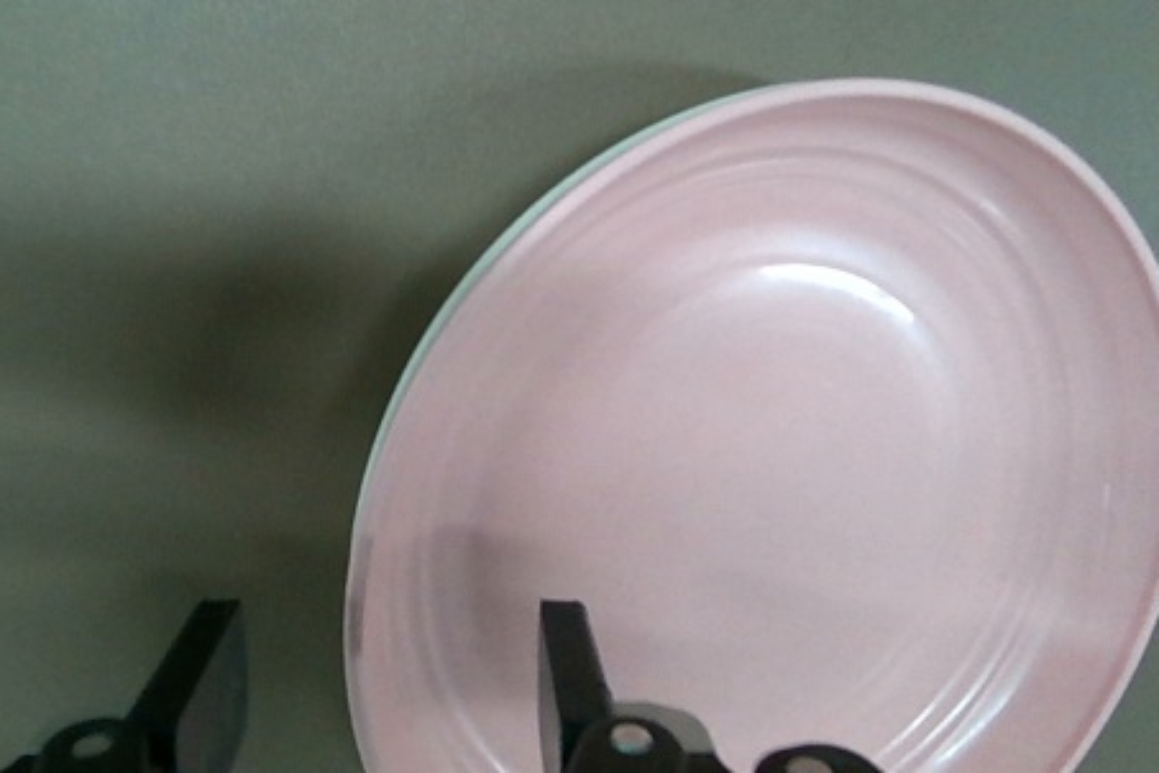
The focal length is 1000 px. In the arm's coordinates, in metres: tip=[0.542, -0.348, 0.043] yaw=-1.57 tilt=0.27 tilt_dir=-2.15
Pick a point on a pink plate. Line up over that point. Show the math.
Pink plate: pixel (814, 390)
Going straight down, the gripper lands at: (363, 568)
Gap right in the image ≈ 0.105 m
Gap up in the image ≈ 0.021 m
Image right, in the arm's axes = (cos(yaw), sin(yaw)) = (cos(-1.57), sin(-1.57)) = (0.001, -1.000)
Image up, in the arm's axes = (-sin(yaw), cos(yaw)) = (1.000, 0.001)
Move = gap right × image right + gap up × image up = 0.105 × (0.001, -1.000) + 0.021 × (1.000, 0.001) = (0.021, -0.105) m
New position = tip + move = (0.542, -0.348) + (0.021, -0.105) = (0.563, -0.453) m
Length of the move = √(0.021² + (-0.105)²) = 0.107 m
Lined up before the move (within 0.02 m)? 0.107 ≥ 0.02, so no
